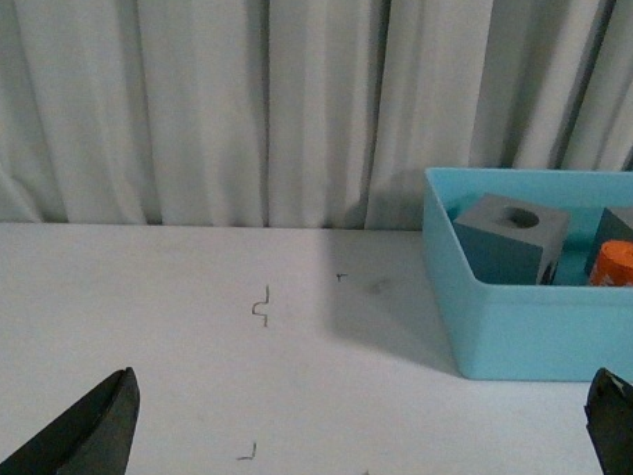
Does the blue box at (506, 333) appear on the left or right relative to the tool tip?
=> Right
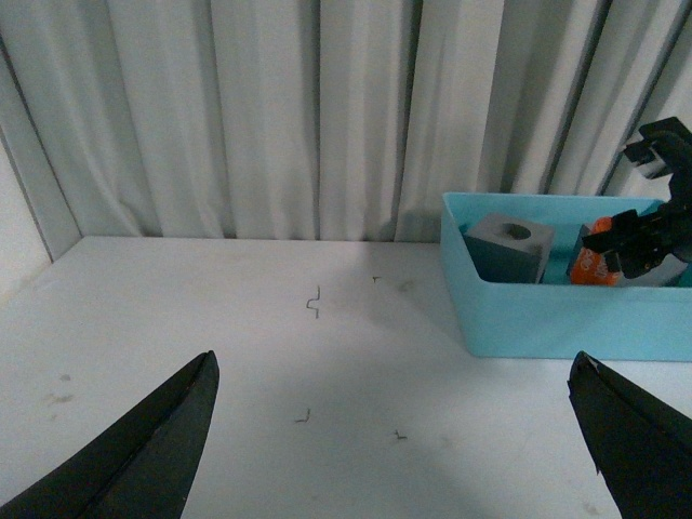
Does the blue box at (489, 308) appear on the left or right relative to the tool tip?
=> Right
